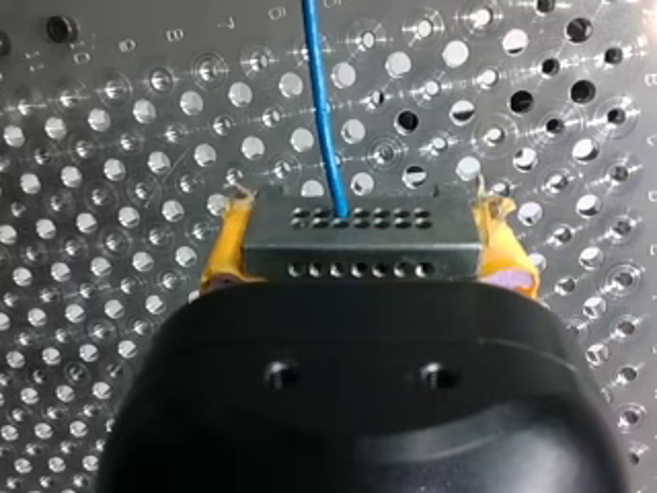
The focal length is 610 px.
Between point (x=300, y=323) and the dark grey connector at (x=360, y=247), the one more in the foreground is point (x=300, y=323).
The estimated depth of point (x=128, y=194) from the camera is 257 mm.
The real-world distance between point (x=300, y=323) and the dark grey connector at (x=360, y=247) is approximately 36 mm.
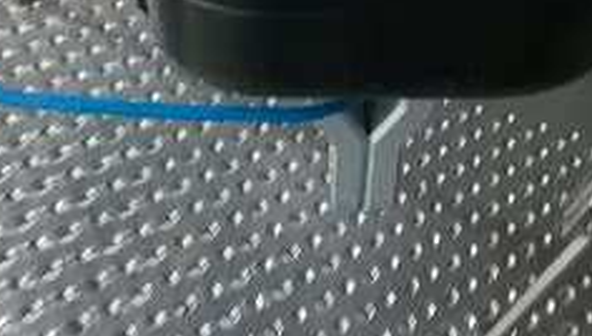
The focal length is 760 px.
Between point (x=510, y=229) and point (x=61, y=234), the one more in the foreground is point (x=61, y=234).
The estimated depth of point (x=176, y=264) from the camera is 347 mm.
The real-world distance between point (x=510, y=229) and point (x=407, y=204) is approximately 57 mm.
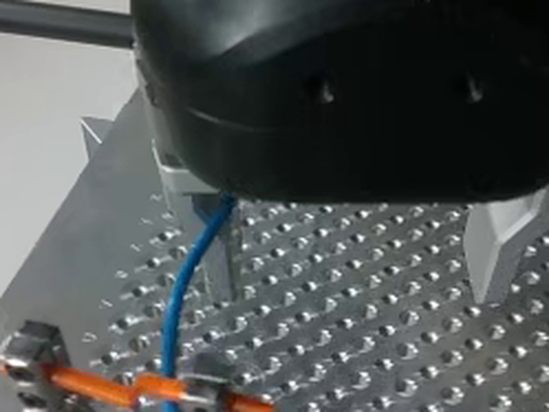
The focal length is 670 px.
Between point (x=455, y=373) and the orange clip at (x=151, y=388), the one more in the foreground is the orange clip at (x=151, y=388).
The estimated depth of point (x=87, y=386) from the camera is 96 mm.
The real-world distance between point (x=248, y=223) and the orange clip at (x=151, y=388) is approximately 275 mm.
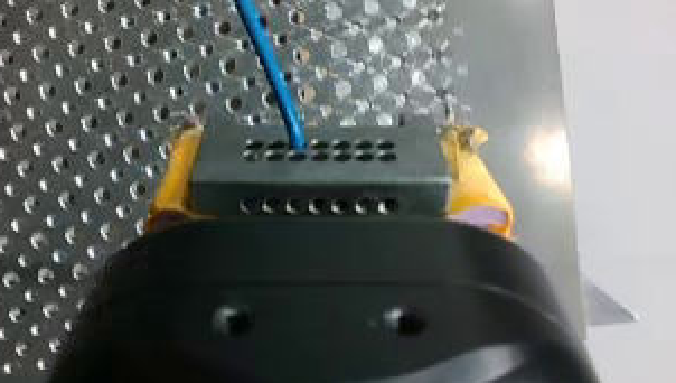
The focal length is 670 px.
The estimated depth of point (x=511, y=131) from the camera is 360 mm.
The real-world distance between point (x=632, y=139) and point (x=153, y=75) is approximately 259 mm.
